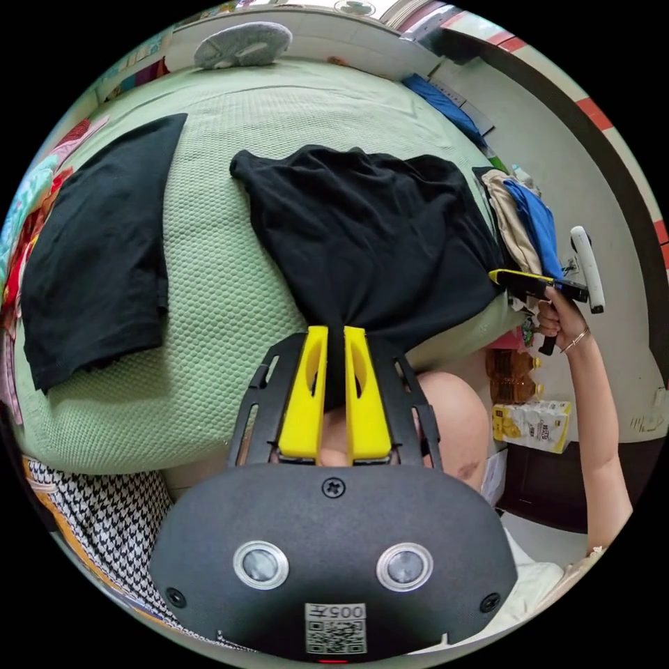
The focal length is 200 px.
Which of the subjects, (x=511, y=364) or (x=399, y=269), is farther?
(x=511, y=364)

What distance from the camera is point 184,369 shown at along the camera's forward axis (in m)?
0.183

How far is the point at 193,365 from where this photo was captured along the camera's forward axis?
0.187m

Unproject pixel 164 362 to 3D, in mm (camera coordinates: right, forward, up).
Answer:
(-199, 172, -26)

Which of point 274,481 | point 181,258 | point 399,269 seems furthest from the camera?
point 399,269

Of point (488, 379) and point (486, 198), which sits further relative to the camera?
point (488, 379)

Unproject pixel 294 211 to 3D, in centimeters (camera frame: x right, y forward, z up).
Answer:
(-5.4, 21.5, 16.3)

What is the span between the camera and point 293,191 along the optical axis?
0.227 metres

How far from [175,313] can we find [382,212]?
0.318 metres

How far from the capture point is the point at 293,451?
6.4 centimetres

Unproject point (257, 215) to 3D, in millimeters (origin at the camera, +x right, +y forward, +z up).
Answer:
(-99, 204, 155)

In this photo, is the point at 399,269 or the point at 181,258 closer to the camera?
the point at 181,258

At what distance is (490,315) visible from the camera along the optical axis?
0.359 meters

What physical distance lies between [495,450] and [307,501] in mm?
1990

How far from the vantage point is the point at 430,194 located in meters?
0.275

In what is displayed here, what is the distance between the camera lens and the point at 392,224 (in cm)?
26.3

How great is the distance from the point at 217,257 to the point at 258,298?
7.3 centimetres

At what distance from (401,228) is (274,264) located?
7.67 inches

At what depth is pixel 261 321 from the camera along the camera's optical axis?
20.9 centimetres

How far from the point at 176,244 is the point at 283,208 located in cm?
14.3

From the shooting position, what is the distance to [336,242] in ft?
0.806

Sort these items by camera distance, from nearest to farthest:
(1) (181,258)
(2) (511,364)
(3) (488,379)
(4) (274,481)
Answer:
(4) (274,481)
(1) (181,258)
(2) (511,364)
(3) (488,379)

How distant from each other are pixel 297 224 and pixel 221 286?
123 millimetres
